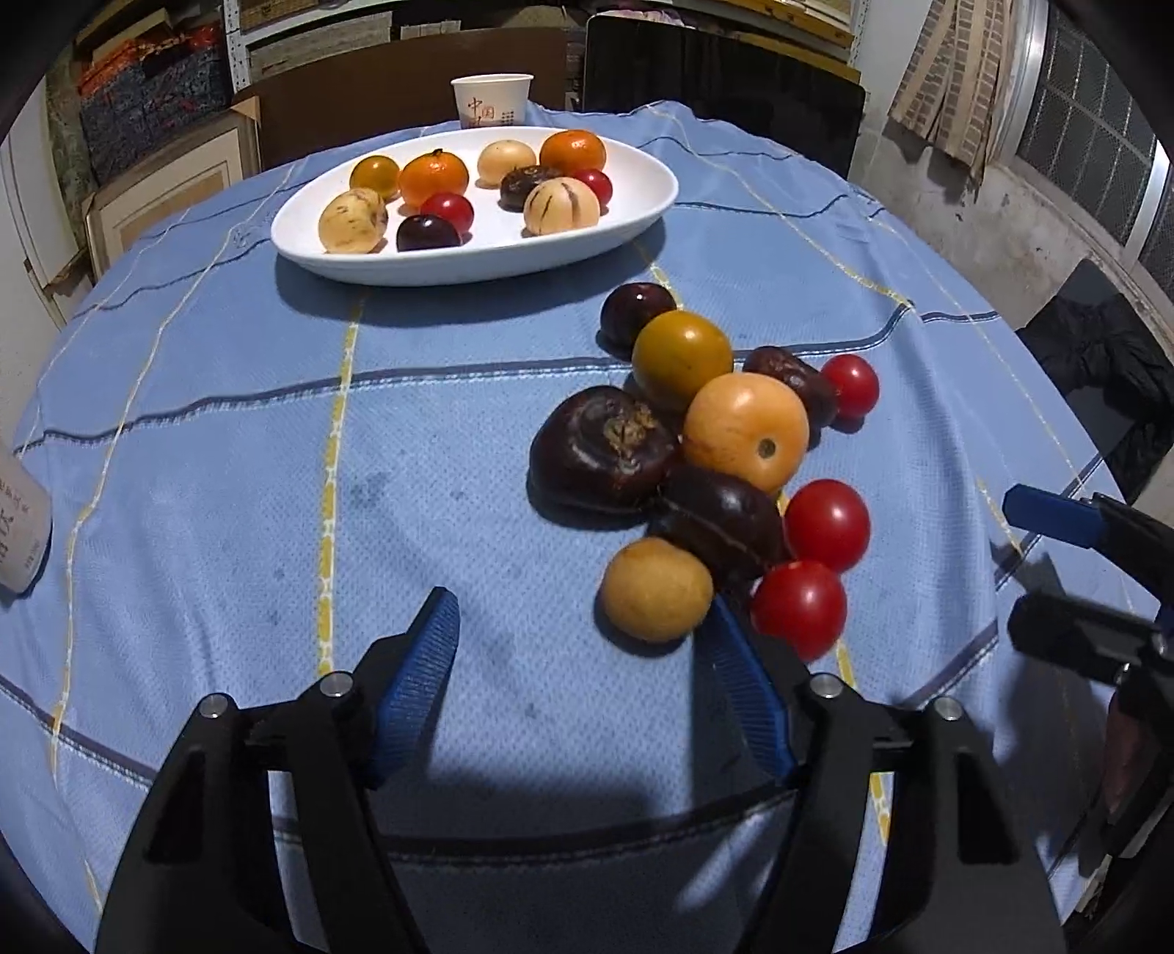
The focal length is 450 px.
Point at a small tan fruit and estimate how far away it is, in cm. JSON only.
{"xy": [655, 589], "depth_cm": 10.8}
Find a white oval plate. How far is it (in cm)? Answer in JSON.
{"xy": [588, 250], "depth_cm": 19.2}
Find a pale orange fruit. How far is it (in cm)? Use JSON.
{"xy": [747, 430], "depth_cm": 12.8}
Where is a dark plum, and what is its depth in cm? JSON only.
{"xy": [635, 309], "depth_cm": 16.7}
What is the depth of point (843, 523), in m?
0.120
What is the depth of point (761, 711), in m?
0.076
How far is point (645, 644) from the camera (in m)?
0.122
